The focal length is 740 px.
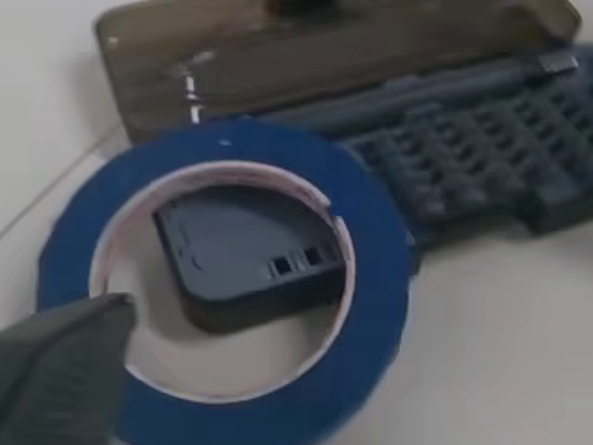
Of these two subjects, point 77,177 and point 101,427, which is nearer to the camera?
point 101,427

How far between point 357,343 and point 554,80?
146 mm

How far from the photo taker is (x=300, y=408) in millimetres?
204

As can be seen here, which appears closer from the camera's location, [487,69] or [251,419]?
[251,419]

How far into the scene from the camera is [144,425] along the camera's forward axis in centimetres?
20.4

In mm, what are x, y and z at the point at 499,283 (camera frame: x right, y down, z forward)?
(68, 21, 243)

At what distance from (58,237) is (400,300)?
109mm

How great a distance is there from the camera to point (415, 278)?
246 millimetres

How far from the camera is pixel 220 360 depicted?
226 mm

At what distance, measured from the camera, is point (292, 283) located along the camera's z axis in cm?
22.9

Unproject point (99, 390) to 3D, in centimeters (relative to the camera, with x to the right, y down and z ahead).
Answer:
(-2.3, 2.0, 8.8)

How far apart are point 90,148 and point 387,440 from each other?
166mm

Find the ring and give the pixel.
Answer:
(227, 291)

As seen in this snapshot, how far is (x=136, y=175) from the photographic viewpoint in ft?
0.799

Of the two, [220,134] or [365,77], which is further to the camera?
[365,77]

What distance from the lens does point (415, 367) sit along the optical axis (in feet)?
0.728

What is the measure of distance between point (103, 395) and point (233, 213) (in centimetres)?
16.0

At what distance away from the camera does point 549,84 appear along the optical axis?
0.287 metres
